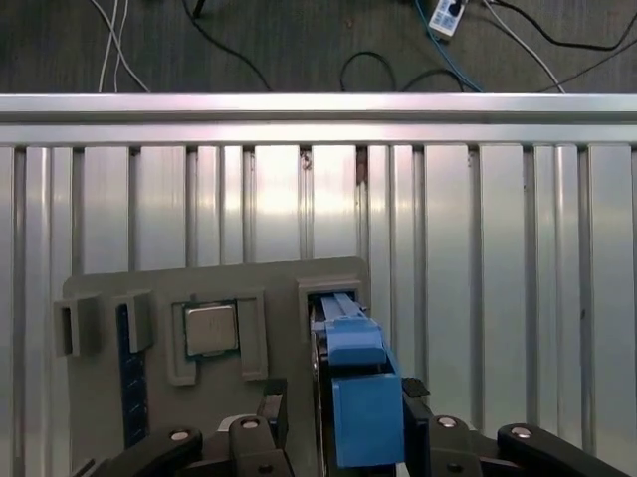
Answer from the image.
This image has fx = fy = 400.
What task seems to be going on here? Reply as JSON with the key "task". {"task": "handling computer parts at a grey holder"}
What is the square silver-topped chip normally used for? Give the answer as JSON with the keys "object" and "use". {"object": "processor chip", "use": "carrying out a computer's instructions"}
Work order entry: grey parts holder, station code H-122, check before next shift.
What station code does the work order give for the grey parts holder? The station code is H-122.
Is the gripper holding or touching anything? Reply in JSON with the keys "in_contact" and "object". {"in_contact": true, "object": "blue blocky part"}
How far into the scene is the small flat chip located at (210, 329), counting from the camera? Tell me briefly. Somewhere near 25.5cm.
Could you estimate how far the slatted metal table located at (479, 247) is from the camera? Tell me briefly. 28.2cm from the camera.
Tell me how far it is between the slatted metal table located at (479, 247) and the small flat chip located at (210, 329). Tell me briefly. About 19.4cm.
